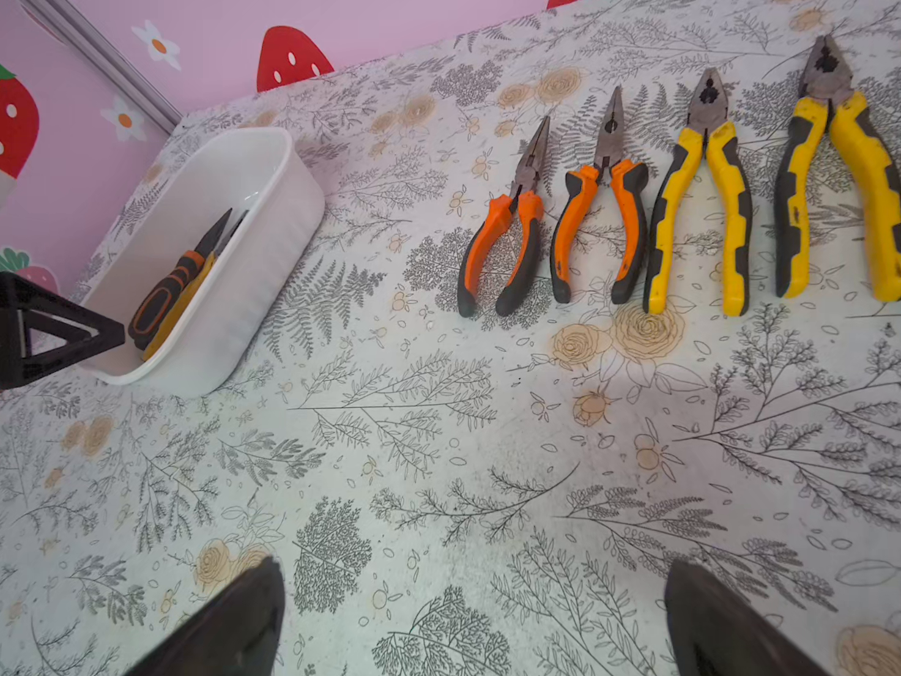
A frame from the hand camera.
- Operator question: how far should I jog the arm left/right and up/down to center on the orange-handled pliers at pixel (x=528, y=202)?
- 3.9 cm right and 5.1 cm up
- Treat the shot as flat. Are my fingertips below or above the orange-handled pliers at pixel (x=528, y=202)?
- below
